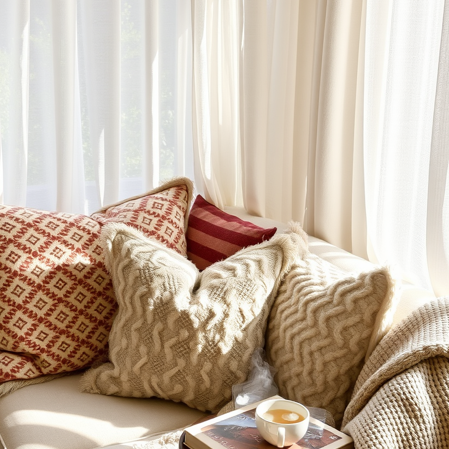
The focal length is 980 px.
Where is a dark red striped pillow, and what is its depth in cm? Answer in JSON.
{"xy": [218, 234], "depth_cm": 257.4}
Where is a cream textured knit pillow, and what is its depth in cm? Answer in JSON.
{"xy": [185, 318], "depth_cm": 221.8}
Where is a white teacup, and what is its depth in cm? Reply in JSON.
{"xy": [284, 424], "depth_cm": 179.3}
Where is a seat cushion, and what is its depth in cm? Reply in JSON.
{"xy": [77, 420], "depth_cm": 224.6}
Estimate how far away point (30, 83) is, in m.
2.736
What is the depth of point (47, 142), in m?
2.792
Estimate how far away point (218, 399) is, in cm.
225.1
